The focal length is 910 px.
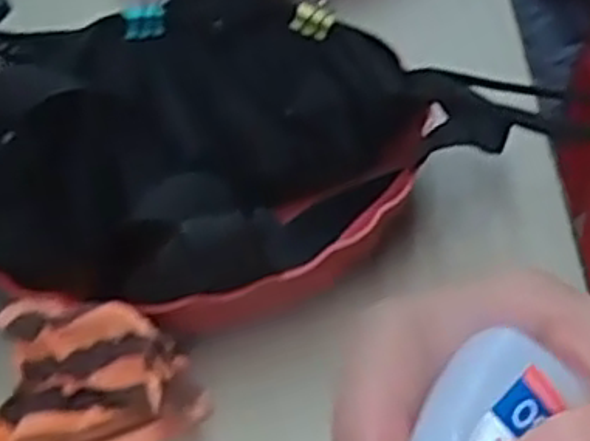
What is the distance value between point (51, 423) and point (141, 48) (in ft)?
0.58

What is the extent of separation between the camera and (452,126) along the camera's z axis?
0.45 meters

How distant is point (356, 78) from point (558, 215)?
0.419ft

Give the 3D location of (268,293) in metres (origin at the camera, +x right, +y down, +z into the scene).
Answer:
(-0.011, 0.032, 0.399)

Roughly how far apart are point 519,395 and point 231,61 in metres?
0.31

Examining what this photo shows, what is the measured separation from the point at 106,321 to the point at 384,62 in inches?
8.22

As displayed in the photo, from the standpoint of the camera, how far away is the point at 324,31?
1.581ft

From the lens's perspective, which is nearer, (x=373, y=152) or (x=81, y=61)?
(x=81, y=61)

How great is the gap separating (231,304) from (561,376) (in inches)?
8.74

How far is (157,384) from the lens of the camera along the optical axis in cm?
37.0

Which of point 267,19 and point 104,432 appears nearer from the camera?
point 104,432

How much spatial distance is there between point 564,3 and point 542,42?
55 mm

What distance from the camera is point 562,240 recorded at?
0.46m

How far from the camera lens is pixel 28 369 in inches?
15.75

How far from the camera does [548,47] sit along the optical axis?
3.789 feet

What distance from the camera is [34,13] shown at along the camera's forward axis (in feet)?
2.89

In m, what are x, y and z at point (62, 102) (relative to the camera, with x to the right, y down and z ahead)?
(-0.096, -0.049, 0.384)

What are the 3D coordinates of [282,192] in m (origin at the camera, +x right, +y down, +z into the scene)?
(-0.006, -0.015, 0.471)

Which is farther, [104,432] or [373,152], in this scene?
[373,152]

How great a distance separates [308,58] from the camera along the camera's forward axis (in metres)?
0.47

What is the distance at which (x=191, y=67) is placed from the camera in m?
0.45
